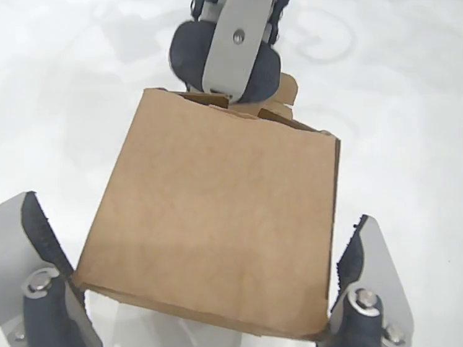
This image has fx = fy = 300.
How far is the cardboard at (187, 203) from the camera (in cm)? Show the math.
Actual size ≈ 7.8 cm
Edges: (108, 183), (331, 239)
Apparent size = sqrt((331 - 108)^2 + (239 - 183)^2) = 230 px
Distance = focal length * actual size / apparent size = 300 * 7.8 / 230 = 10.2 cm
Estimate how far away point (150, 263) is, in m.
0.091
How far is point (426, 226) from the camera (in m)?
0.201
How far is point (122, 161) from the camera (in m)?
0.104
